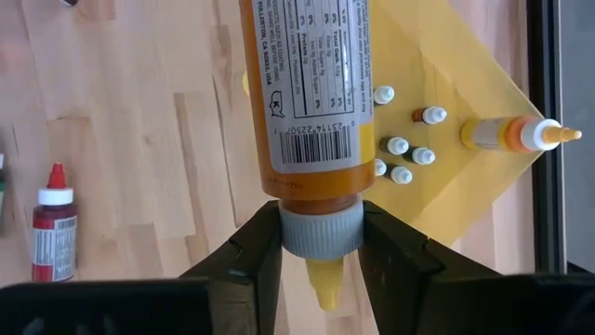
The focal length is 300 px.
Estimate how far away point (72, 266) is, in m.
0.313
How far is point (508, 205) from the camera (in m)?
0.366
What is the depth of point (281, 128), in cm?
7.7
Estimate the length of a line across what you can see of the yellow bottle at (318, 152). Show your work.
True size ~ 3.1 cm
Endpoints: (259, 156), (374, 150)
Size in pixels = sqrt((374 - 259)**2 + (156 - 150)**2) = 115 px
